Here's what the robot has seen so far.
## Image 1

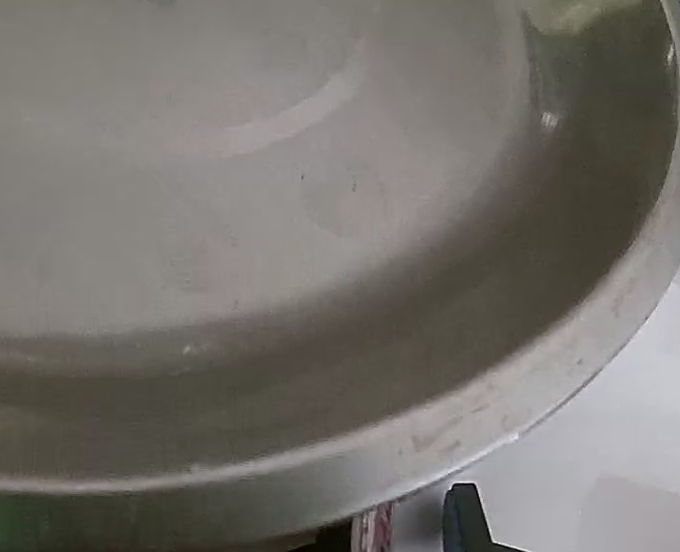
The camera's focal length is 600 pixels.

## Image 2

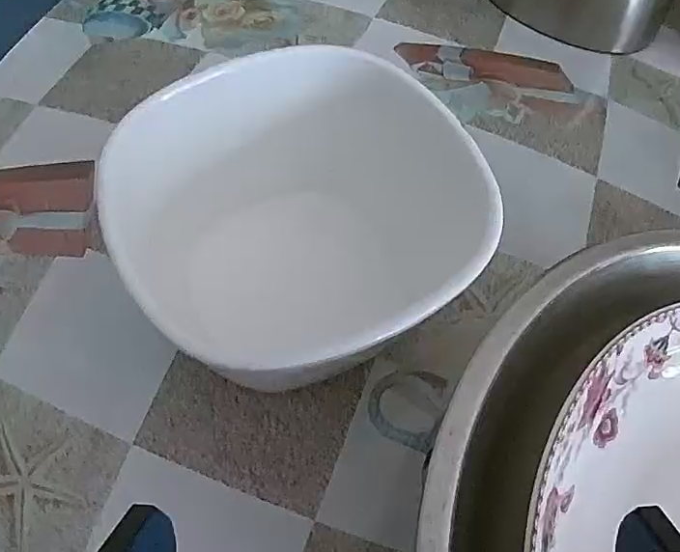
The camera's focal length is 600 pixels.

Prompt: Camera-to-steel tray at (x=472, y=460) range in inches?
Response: 5.1 in

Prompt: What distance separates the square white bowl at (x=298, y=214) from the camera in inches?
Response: 9.1 in

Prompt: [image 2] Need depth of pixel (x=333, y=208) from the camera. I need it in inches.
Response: 9.1 in

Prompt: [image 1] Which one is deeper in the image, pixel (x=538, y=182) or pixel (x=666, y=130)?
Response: Pixel (x=538, y=182)

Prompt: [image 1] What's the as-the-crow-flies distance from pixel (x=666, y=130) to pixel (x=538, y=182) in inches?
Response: 1.2 in

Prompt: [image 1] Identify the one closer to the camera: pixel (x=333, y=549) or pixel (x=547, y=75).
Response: Pixel (x=333, y=549)

